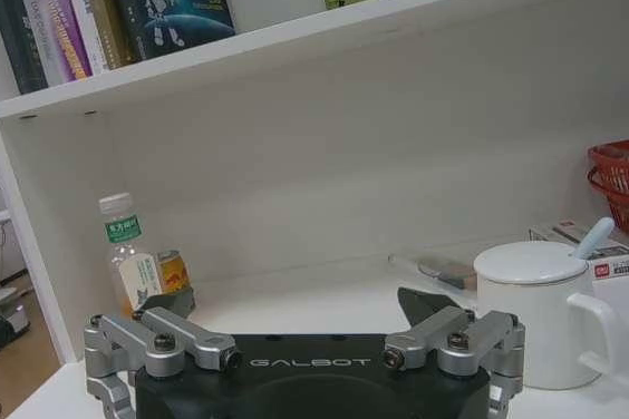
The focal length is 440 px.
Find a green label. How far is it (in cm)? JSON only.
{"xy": [127, 229], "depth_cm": 54.1}
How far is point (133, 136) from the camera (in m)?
0.73
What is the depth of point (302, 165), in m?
0.69
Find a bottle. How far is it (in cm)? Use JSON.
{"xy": [134, 270], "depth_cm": 53.5}
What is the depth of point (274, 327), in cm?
54.3
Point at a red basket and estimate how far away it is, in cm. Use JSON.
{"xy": [608, 177], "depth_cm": 54.1}
